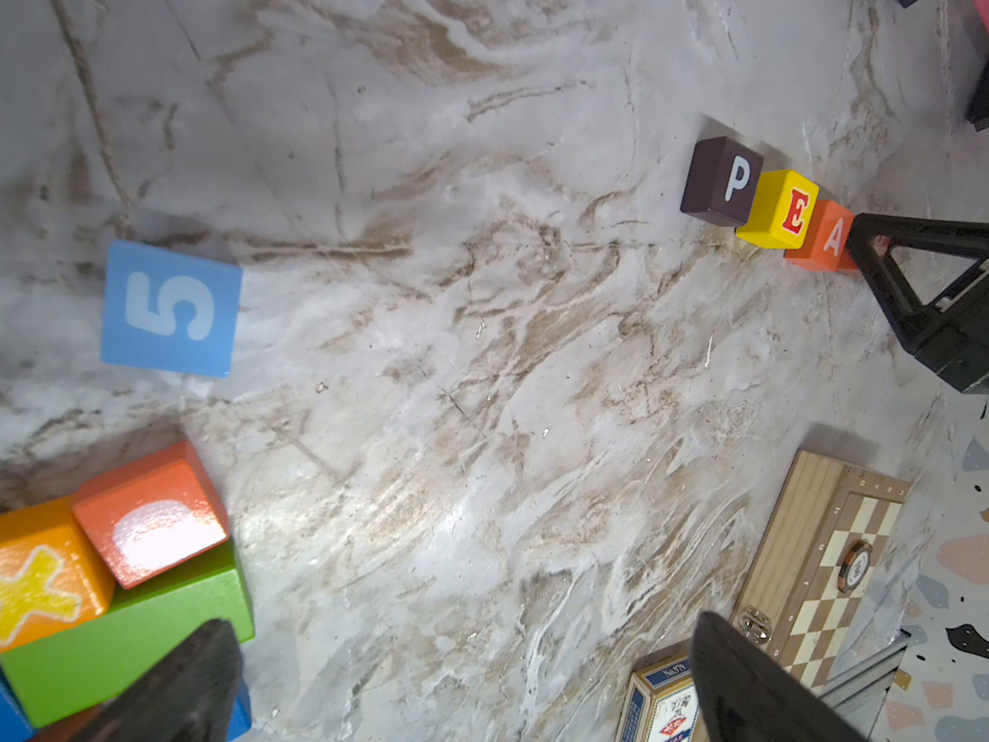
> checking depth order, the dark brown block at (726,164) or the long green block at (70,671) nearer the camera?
the long green block
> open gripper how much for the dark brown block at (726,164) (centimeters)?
around 3.3 cm
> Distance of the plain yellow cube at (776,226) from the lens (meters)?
around 0.220 m
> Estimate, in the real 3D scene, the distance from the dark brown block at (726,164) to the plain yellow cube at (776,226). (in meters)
around 0.045 m
